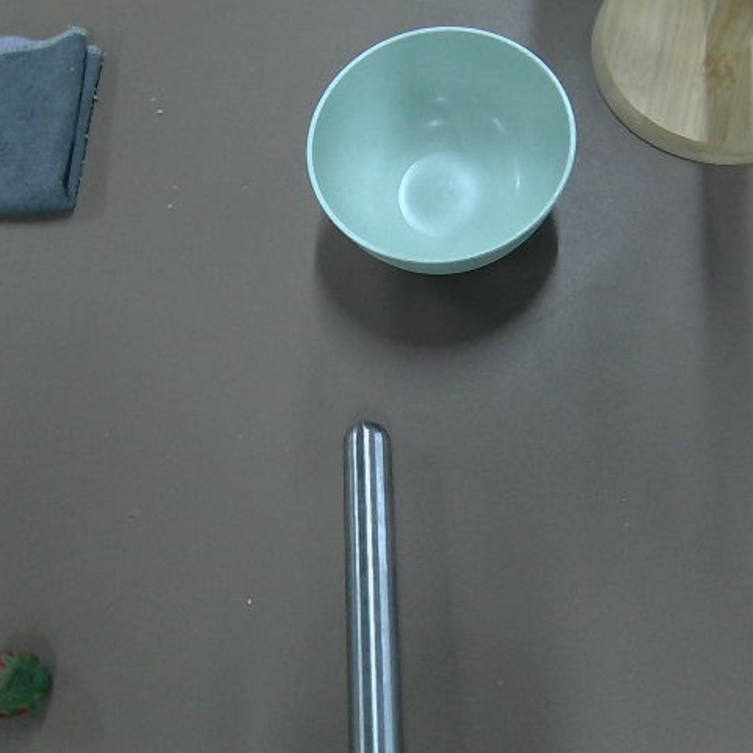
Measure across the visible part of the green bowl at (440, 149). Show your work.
Actual size ~ 13.1 cm
Edge pixels: (351, 237), (533, 55)
Size in the image = sqrt((533 - 351)**2 + (237 - 55)**2) = 257 px
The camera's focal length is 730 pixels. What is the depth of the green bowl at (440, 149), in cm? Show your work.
Distance = focal length * actual size / size in the image = 730 * 13.1 / 257 = 37.2 cm
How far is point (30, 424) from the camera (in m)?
0.405
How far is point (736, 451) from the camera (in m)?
0.359
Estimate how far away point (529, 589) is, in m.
0.352
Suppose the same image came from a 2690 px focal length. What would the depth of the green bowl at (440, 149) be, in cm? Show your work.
Distance = focal length * actual size / size in the image = 2690 * 13.1 / 257 = 137.1 cm
